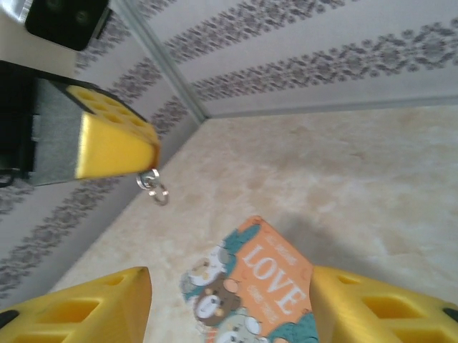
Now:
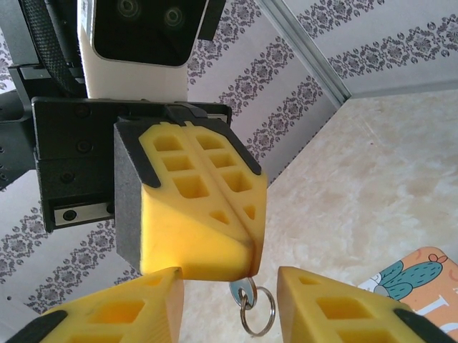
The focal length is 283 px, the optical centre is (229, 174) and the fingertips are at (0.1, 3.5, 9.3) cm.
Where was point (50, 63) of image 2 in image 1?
out of view
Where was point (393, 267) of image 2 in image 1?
[231, 234]
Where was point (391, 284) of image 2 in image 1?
[230, 245]
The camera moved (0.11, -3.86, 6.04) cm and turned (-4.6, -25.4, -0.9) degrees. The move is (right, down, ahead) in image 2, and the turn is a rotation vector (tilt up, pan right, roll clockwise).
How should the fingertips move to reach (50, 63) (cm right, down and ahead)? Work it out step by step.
In image 1: out of view, so can't triangulate
Estimated depth ≈ 16.7 cm
Right of the camera = (x - centre x) * depth / focal length = (50 - 229) * 16.7 / 283 = -10.6 cm
Down from the camera = (y - centre y) * depth / focal length = (63 - 174) * 16.7 / 283 = -6.6 cm
From the fingertips = (right, down, depth) - fingertips = (-10.6, -6.6, 16.7) - (0.1, 3.5, 9.3) = (-10.7, -10.1, 7.4) cm
Would the fingertips close on that exact spot? no
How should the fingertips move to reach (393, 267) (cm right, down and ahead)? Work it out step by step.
In image 1: (231, 234)
Lens distortion: small
Without the rotation = (231, 234) rotated by (4.6, 25.4, 0.9) degrees = (364, 217)
Disparity in y = 217 - 267 = -50 px
Pixels from centre = 217 - 174 = 43 px
Depth = (focal length * move down - pixels from centre * move ahead) / disparity = (283 * (-3.86) - 43 * 6.04) / (-50) = (-1092.38 - 259.72) / (-50) = -1352.1 / (-50) = 27.0 cm
Right of the camera ≈ 15.9 cm
Down from the camera ≈ 9.0 cm
From the fingertips = (right, down, depth) - fingertips = (15.9, 9.0, 27.0) - (0.1, 3.5, 9.3) = (15.8, 5.5, 17.7) cm
Would the fingertips close on that exact spot? no
